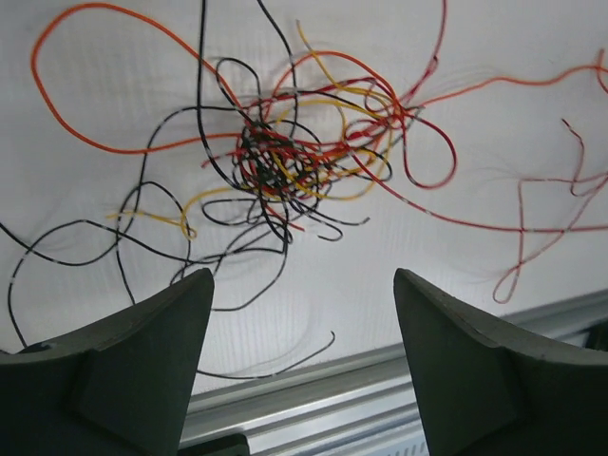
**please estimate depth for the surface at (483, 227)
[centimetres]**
Roughly 29.8 centimetres from the viewpoint.

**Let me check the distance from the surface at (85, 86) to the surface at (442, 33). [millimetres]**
Around 203 millimetres.

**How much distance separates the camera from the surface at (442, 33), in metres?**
0.222 metres, roughly.

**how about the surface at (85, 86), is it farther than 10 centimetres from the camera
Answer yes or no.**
yes

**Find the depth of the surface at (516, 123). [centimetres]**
I'd estimate 26.5 centimetres.

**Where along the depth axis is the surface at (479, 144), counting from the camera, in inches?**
Roughly 10.4 inches from the viewpoint.

